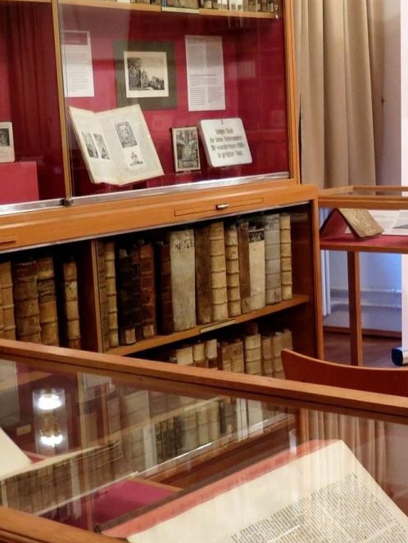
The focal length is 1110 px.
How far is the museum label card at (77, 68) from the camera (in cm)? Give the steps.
Edge pixels: (75, 30), (79, 98)
Real size ~ 23.1 cm
Size in pixels = sqrt((79 - 75)**2 + (98 - 30)**2) = 68 px
Depth = focal length * real size / size in pixels = 1110 * 23.1 / 68 = 377.1 cm
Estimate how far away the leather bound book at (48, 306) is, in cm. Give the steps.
Edge pixels: (44, 256), (51, 345)
Real size ~ 27.2 cm
Size in pixels = sqrt((51 - 44)**2 + (345 - 256)**2) = 89 px
Depth = focal length * real size / size in pixels = 1110 * 27.2 / 89 = 339.2 cm
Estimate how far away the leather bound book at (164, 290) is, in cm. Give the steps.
Edge pixels: (162, 238), (166, 334)
Real size ~ 33.2 cm
Size in pixels = sqrt((166 - 162)**2 + (334 - 238)**2) = 96 px
Depth = focal length * real size / size in pixels = 1110 * 33.2 / 96 = 383.9 cm
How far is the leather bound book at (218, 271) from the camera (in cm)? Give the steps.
Edge pixels: (216, 222), (220, 321)
Real size ~ 35.7 cm
Size in pixels = sqrt((220 - 216)**2 + (321 - 222)**2) = 99 px
Depth = focal length * real size / size in pixels = 1110 * 35.7 / 99 = 400.3 cm
